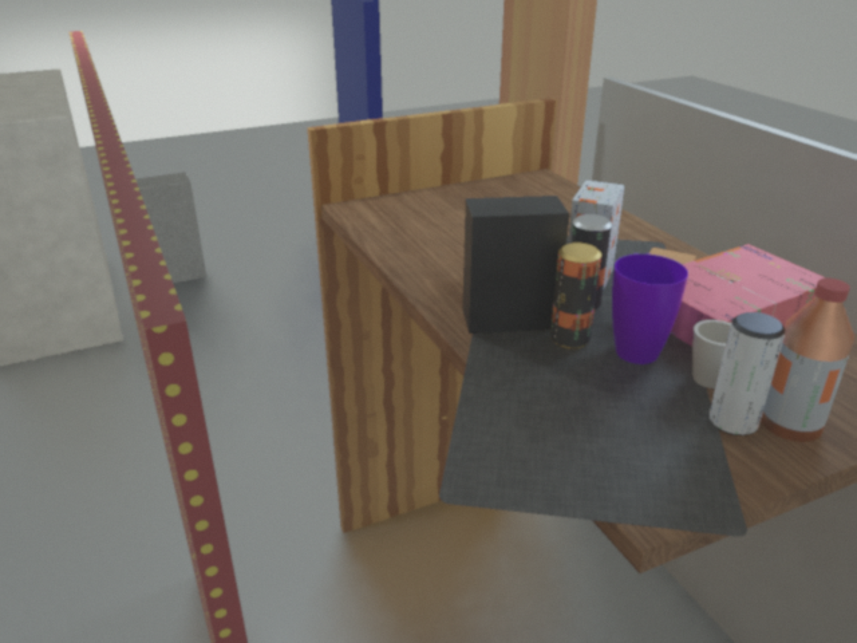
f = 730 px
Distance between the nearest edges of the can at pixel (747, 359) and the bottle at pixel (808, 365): 0.6 centimeters
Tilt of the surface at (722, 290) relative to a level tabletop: 0 degrees
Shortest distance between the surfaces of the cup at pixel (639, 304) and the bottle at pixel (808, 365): 12.7 centimeters
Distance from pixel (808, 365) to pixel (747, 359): 6.2 centimeters
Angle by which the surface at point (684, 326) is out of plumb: 0 degrees
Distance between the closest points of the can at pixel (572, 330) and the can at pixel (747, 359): 18.7 centimeters
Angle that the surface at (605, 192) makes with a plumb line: 90 degrees
